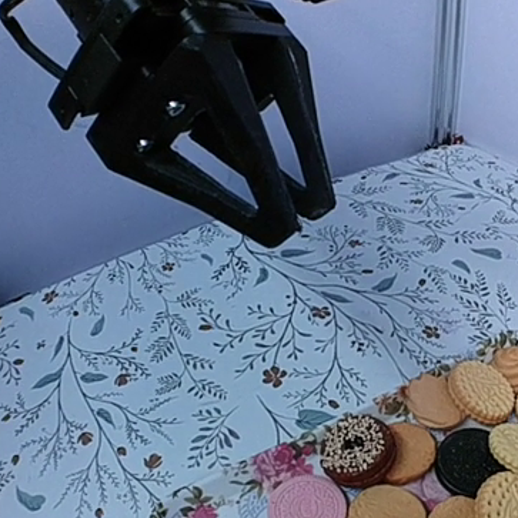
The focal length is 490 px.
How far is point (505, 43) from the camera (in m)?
0.566
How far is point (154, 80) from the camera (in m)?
0.147
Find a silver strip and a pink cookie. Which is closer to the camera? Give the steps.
Silver strip: pixel (453, 70), depth ~ 65.4 cm
Pink cookie: pixel (307, 514), depth ~ 25.2 cm
Depths: 25.2 < 65.4
Answer: pink cookie
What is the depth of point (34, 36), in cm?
35.9
